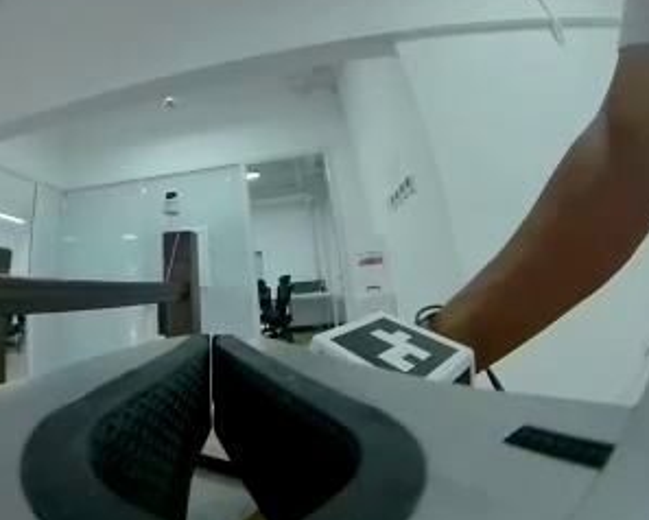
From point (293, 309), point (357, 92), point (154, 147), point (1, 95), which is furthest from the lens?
point (293, 309)

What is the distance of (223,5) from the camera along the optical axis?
66.03 inches

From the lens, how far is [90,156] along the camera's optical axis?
11.854ft

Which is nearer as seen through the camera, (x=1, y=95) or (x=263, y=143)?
(x=1, y=95)

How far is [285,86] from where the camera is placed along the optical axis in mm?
3780

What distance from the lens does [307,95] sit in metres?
3.911

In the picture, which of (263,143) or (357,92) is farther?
(263,143)

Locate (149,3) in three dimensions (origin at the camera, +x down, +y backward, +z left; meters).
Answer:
(-1.816, -1.647, 1.139)

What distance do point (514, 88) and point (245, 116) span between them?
3.054m

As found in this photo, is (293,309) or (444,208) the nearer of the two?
(444,208)

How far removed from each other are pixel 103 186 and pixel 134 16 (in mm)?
2750

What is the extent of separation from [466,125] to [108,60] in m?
2.317

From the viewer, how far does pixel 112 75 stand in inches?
63.76

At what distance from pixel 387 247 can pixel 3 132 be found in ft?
11.566

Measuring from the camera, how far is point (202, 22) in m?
1.664

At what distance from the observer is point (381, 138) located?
267.0 cm

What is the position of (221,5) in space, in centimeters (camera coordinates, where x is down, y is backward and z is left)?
(-165.3, -167.5, 57.3)

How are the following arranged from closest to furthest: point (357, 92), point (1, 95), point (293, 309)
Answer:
1. point (1, 95)
2. point (357, 92)
3. point (293, 309)

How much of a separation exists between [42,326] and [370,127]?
4.776m

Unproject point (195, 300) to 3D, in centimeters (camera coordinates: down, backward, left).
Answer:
(22.6, -161.9, 63.5)

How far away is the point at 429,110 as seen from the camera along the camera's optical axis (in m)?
1.763

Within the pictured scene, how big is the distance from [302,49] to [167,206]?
1.212 m

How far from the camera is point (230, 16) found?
1.677 meters
